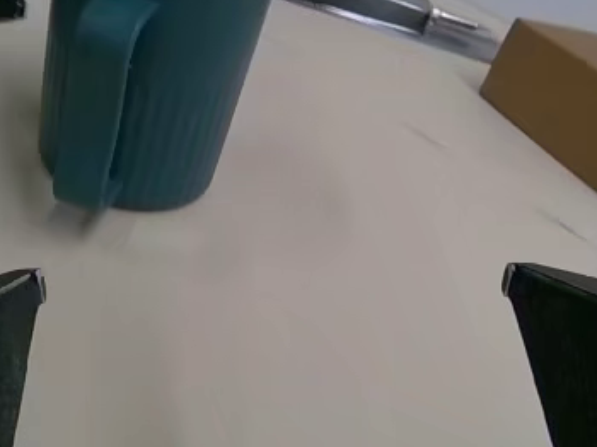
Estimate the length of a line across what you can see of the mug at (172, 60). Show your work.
Actual span ~ 6.7 cm
Edge pixels: (48, 49), (248, 67)
Span in the image = sqrt((248 - 48)**2 + (67 - 49)**2) = 201 px
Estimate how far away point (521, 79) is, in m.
0.45
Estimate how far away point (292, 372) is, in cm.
20.5
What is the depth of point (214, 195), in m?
0.27
